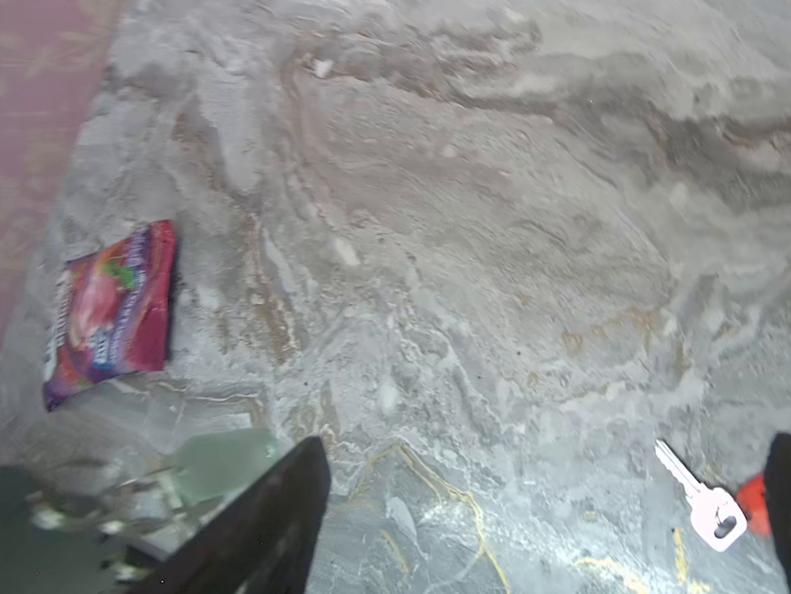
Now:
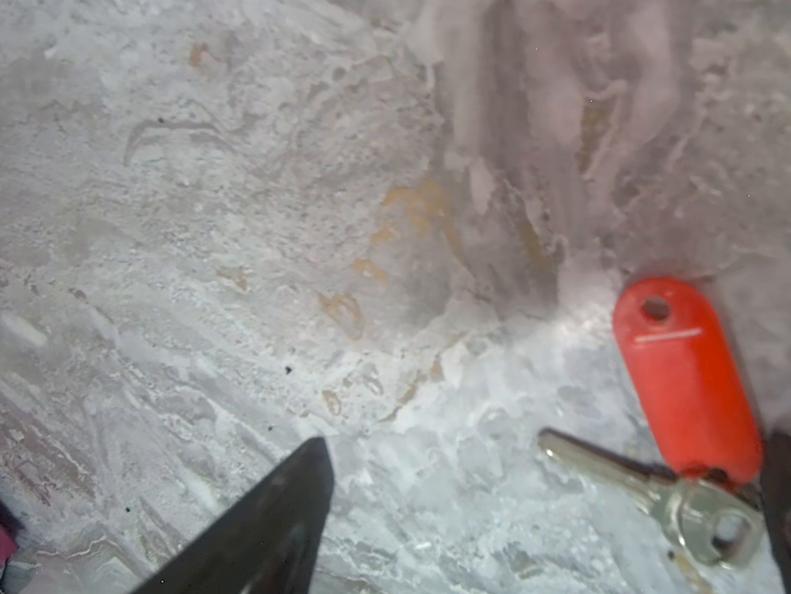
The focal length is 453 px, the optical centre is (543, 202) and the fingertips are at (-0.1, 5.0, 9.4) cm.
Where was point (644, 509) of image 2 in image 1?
[676, 498]
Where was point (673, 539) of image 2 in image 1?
[680, 517]
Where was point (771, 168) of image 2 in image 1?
[776, 374]
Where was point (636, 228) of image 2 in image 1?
[722, 371]
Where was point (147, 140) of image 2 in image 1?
[525, 227]
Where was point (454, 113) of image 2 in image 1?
[674, 297]
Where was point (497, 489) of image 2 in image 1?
[598, 462]
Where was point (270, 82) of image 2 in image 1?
[603, 244]
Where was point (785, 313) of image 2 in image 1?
[764, 428]
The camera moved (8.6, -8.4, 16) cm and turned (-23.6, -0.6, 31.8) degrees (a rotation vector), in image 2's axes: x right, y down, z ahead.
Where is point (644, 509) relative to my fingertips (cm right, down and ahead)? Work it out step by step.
In image 1: (676, 498)
Lens distortion: small
Without the rotation = (676, 498) rotated by (23.6, 0.6, -31.8) degrees = (738, 190)
Disparity in y = 190 - 509 = -319 px
Pixels from centre = 190 - 202 = -12 px
Depth = (focal length × move down - pixels from centre × move ahead) / disparity = (453 × (-8.4) - (-12) × 16) / (-319) = (-3805.2 - (-192)) / (-319) = -3613.2 / (-319) = 11.3 cm
Right of the camera ≈ 2.5 cm
Down from the camera ≈ 7.2 cm
From the fingertips = (right, down, depth) - fingertips = (2.5, 7.2, 11.3) - (-0.1, 5.0, 9.4) = (2.6, 2.2, 1.9) cm
Would closing now pinch that exact spot? no
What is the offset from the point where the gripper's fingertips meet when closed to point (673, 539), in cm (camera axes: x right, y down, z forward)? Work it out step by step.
In image 1: (680, 517)
Lens distortion: small
Without the rotation = (680, 517) rotated by (23.6, 0.6, -31.8) degrees = (747, 202)
Disparity in y = 202 - 539 = -337 px
Pixels from centre = 202 - 202 = 0 px
Depth = (focal length × move down - pixels from centre × move ahead) / disparity = (453 × (-8.4) - 0 × 16) / (-337) = (-3805.2 - 0) / (-337) = -3805.2 / (-337) = 11.3 cm
Right of the camera ≈ 3.2 cm
Down from the camera ≈ 7.9 cm
From the fingertips = (right, down, depth) - fingertips = (3.2, 7.9, 11.3) - (-0.1, 5.0, 9.4) = (3.3, 2.9, 1.9) cm
Would closing now pinch that exact spot? no
